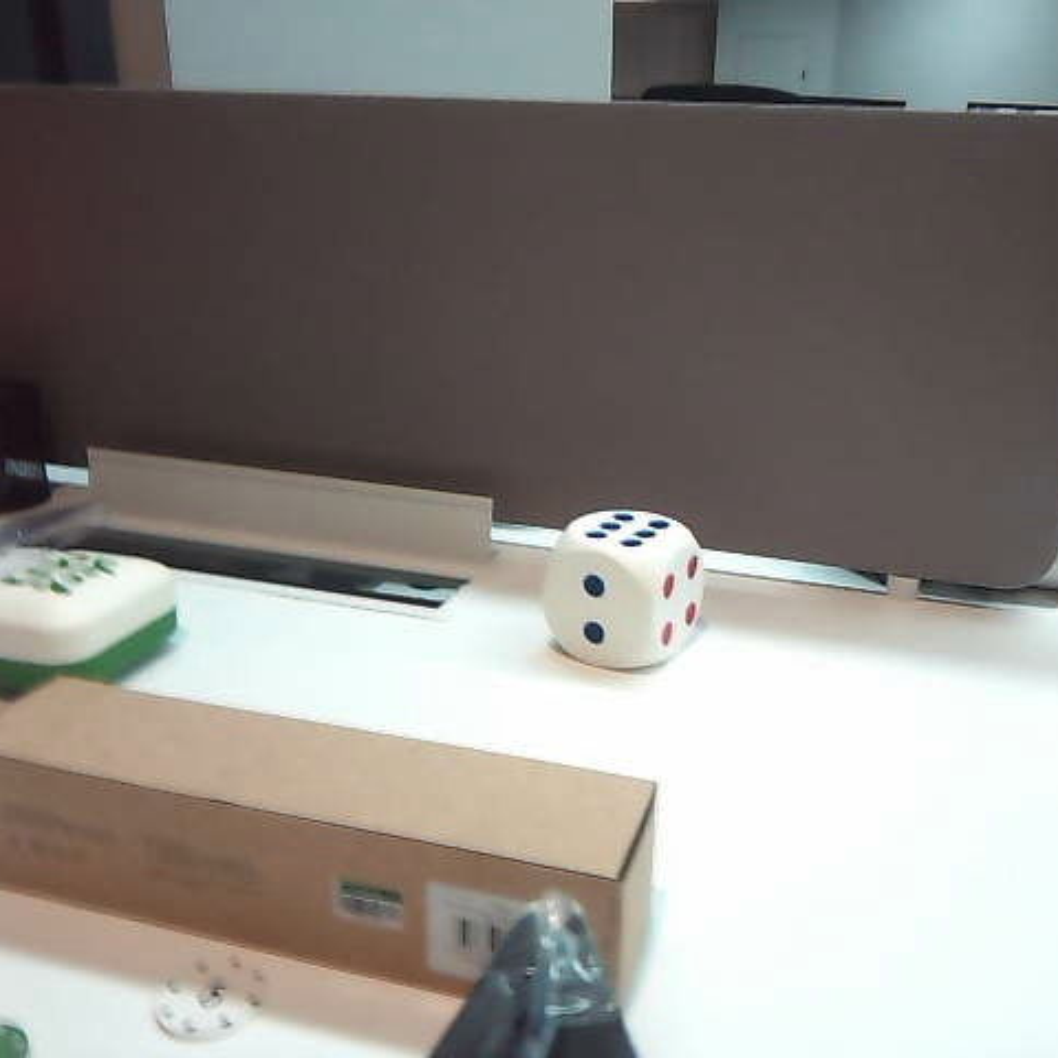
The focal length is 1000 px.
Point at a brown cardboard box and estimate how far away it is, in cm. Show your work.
Location: (355, 849)
Endpoints: (274, 948), (313, 723)
Apparent size = √((313 − 274)² + (948 − 723)²) = 228 px
Physical size ≈ 8.9 cm
Depth = focal length × physical size / apparent size = 1000 × 8.9 / 228 = 39.0 cm
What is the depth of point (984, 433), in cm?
69.5
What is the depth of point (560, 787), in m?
0.401
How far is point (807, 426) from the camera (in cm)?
72.6
